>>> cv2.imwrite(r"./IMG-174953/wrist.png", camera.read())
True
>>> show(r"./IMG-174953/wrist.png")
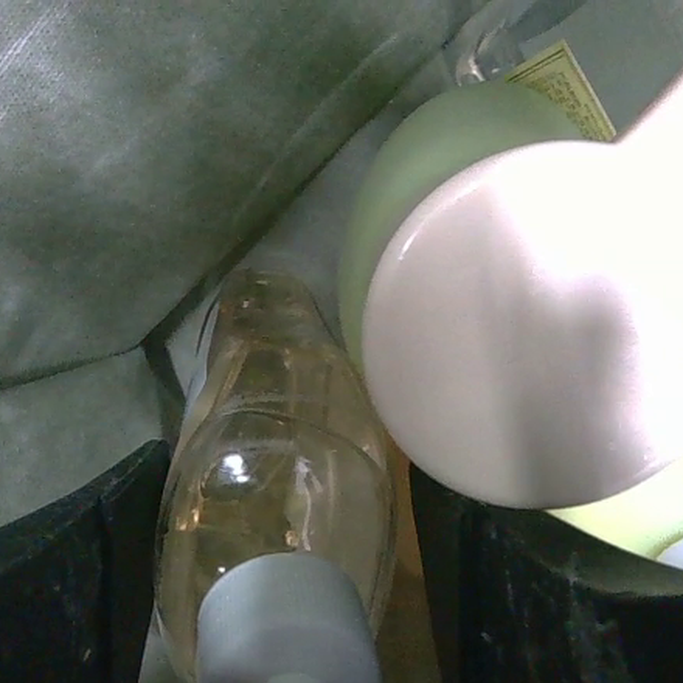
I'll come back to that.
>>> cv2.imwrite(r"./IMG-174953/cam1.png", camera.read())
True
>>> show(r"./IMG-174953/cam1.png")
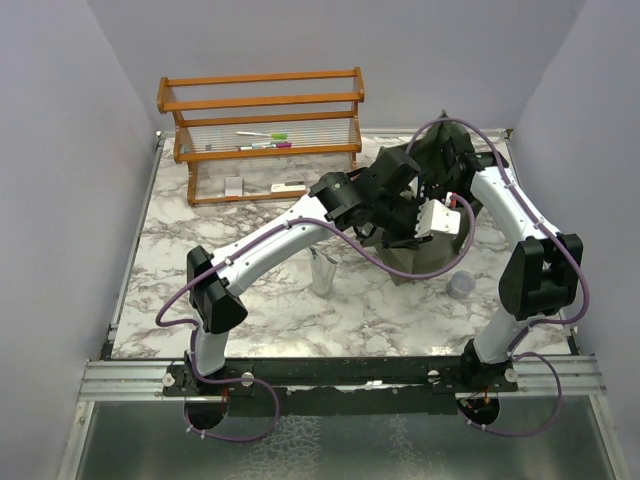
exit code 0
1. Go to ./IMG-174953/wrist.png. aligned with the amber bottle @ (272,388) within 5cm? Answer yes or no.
Yes.
